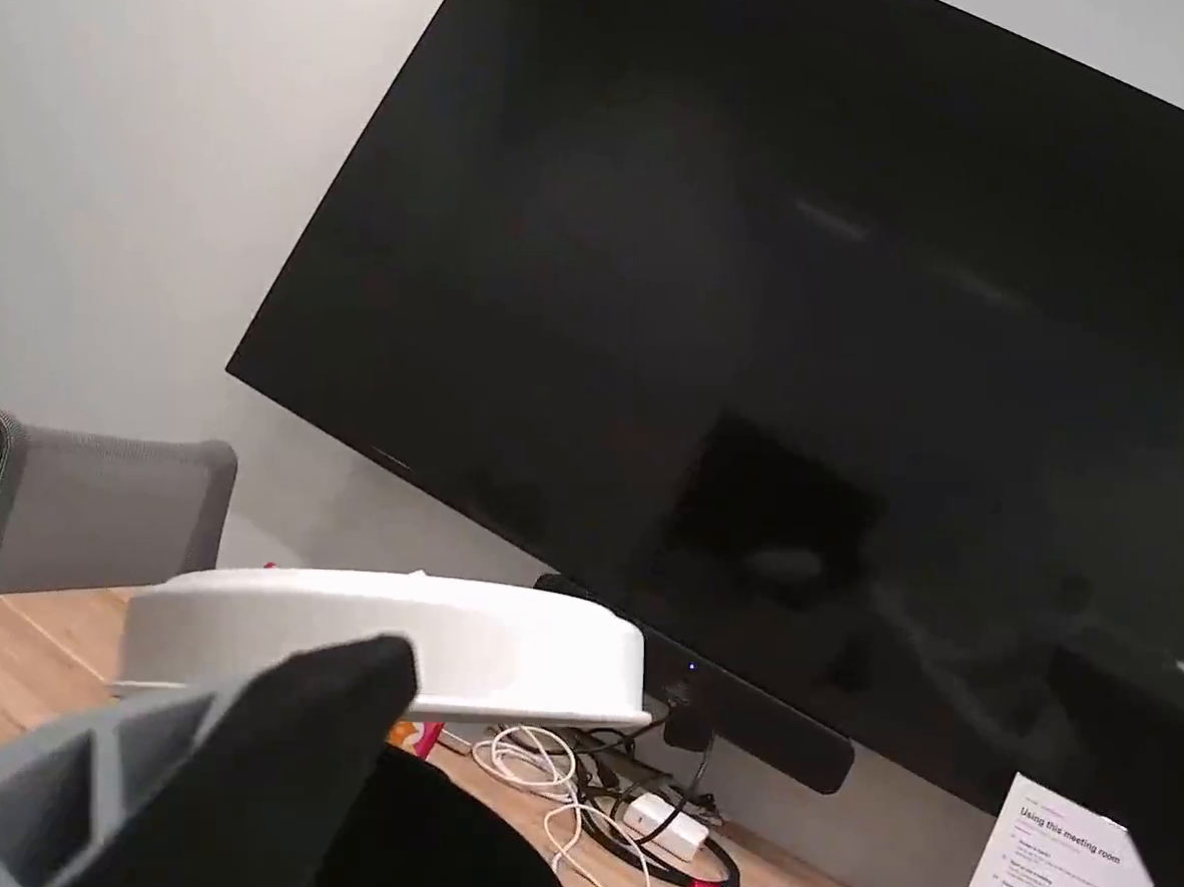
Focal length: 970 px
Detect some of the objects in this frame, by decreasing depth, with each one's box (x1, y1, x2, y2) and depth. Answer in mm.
- black soundbar: [535, 574, 855, 794]; 1218 mm
- white power adapter: [620, 791, 706, 862]; 1114 mm

